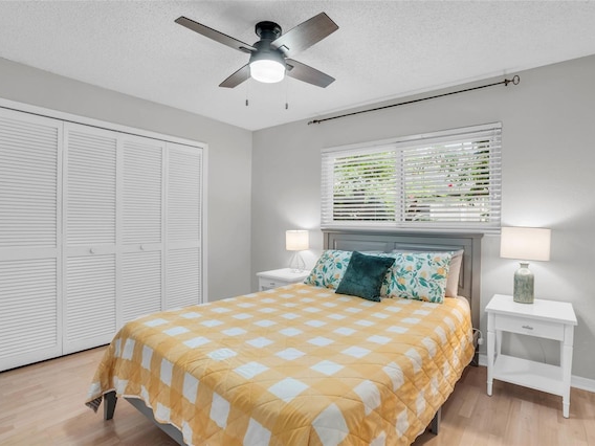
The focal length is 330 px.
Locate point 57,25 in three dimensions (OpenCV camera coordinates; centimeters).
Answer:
(-162, -133, 233)

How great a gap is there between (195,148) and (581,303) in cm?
414

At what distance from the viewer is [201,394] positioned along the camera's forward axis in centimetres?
149

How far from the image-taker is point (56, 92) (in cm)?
311

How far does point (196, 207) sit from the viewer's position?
4.23 meters

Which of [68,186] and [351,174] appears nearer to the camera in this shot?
[68,186]

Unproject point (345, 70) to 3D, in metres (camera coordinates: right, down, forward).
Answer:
(0.41, -1.29, 2.81)

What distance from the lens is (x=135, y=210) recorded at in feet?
12.0

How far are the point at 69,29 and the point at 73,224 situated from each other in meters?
1.69

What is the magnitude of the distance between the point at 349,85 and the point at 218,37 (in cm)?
158

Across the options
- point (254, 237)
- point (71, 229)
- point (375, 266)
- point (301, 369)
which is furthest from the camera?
point (254, 237)

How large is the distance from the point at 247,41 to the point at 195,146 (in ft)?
6.54

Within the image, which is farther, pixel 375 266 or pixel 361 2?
pixel 375 266

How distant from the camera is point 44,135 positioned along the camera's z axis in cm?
306

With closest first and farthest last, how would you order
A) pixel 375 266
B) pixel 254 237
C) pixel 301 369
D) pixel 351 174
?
pixel 301 369
pixel 375 266
pixel 351 174
pixel 254 237

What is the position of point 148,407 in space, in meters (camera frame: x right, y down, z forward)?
(-0.82, 1.02, 1.87)

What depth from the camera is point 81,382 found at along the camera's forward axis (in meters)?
2.73

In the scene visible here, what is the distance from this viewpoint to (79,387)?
264 cm

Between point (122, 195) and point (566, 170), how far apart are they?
405 cm

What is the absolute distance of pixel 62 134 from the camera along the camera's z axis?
3.15 meters

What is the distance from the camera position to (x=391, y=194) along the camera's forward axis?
3522mm

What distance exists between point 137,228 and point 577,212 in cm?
406

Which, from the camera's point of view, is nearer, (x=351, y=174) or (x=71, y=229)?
(x=71, y=229)
